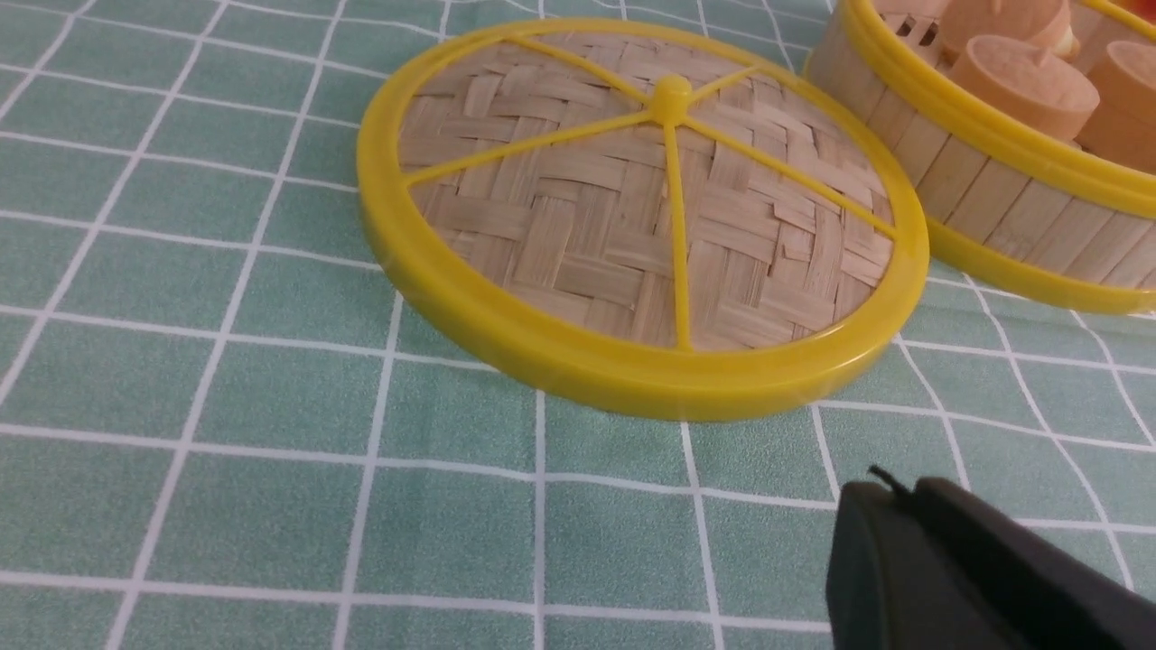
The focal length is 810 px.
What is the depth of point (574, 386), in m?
0.245
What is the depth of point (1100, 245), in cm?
33.3
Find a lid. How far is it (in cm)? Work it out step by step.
Pixel: (668, 228)
Opposite edges: (362, 133), (915, 303)
Size in the image = √((915 − 362)² + (303 − 133)²) = 579 px
Real size ≈ 20.3 cm
Depth = focal length × real size ÷ size in the image = 810 × 20.3 ÷ 579 = 28.4 cm
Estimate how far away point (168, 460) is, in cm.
20.5
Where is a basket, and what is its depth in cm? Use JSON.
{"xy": [1041, 210], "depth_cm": 33.0}
